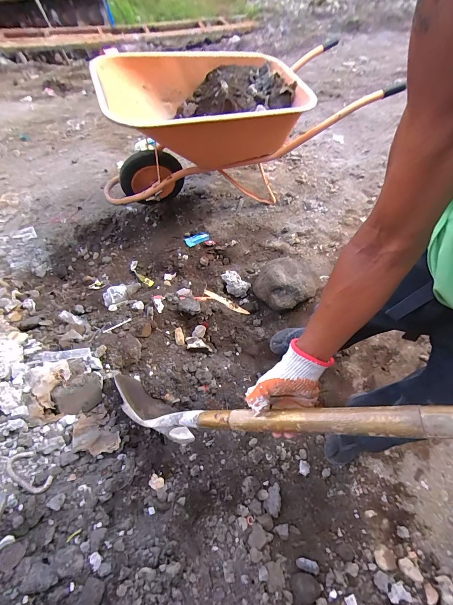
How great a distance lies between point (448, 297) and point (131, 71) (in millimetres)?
1499

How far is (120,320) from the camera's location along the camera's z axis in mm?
1011

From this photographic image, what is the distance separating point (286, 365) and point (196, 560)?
0.576 metres

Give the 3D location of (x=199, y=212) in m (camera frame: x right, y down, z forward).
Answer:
(-0.149, -0.496, 1.534)

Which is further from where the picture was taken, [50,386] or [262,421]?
[50,386]

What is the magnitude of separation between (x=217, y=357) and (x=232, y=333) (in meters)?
0.121

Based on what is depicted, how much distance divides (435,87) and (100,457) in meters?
0.896

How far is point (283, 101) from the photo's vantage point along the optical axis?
1212mm

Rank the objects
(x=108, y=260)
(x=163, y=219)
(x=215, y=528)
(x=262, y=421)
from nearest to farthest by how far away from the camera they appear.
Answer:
1. (x=262, y=421)
2. (x=215, y=528)
3. (x=108, y=260)
4. (x=163, y=219)

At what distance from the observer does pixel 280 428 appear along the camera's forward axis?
1.481 feet

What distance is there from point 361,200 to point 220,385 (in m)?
1.235

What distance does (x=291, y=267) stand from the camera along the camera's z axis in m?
1.130

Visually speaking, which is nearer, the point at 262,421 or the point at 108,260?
the point at 262,421

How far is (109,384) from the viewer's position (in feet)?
2.813

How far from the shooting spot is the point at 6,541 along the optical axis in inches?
22.31

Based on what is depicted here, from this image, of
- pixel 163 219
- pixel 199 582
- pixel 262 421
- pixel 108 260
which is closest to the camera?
pixel 262 421

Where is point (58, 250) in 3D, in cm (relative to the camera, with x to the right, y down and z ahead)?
(-84.4, -25.9, 139.0)

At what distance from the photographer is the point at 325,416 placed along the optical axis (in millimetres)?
407

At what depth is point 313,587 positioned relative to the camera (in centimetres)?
67.0

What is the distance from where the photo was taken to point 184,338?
3.475 feet

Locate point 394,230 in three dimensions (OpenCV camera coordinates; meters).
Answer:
(0.173, -0.074, 0.285)

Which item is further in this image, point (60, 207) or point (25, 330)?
point (60, 207)

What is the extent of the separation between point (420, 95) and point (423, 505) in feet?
3.471
